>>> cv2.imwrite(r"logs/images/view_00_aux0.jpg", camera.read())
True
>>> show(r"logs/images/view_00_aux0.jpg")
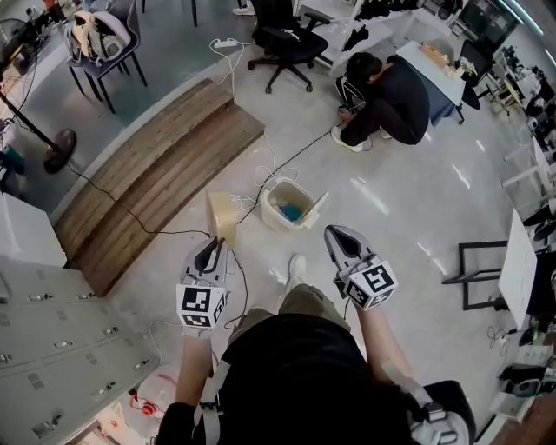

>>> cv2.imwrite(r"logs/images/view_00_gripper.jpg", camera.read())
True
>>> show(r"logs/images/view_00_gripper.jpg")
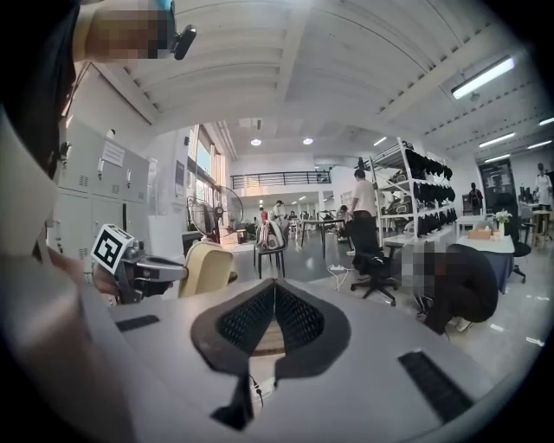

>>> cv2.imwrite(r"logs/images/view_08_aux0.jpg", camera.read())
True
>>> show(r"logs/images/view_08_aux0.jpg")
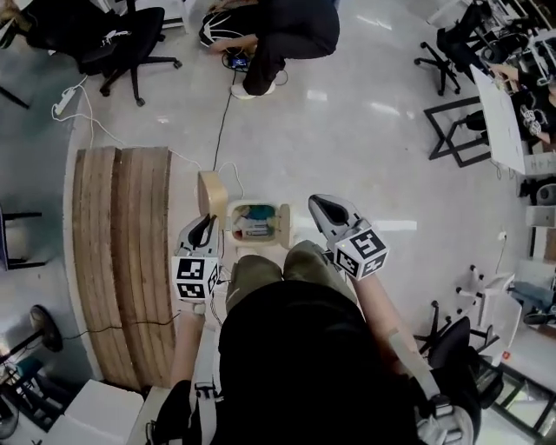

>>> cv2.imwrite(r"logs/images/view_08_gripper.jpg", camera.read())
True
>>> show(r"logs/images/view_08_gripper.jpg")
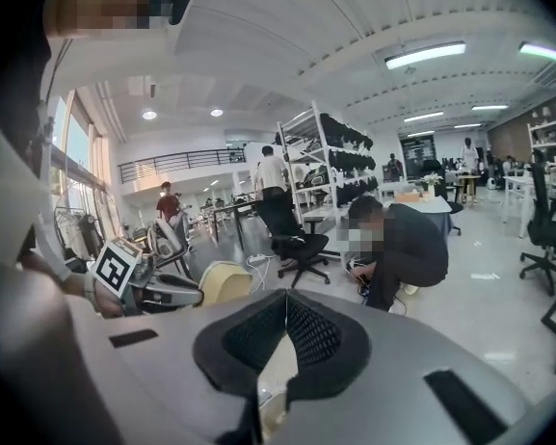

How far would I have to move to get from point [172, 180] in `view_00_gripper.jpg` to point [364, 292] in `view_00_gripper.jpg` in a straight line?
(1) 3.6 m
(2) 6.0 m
1
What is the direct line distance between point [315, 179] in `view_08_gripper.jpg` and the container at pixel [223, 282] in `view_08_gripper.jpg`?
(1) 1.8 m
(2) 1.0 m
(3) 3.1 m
1
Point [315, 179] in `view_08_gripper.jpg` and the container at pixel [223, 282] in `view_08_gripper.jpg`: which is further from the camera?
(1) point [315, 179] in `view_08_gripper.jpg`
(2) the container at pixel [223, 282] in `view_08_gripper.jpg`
1
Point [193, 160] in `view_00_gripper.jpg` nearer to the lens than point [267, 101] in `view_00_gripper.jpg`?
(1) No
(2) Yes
1
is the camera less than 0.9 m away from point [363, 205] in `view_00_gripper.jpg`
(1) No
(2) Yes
1
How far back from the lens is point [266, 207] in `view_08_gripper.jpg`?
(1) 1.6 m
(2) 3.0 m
1
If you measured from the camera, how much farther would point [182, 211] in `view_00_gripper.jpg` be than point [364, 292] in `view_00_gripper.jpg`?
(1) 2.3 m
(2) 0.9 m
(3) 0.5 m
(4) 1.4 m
2
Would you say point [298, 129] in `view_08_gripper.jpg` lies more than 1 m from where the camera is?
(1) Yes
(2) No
1
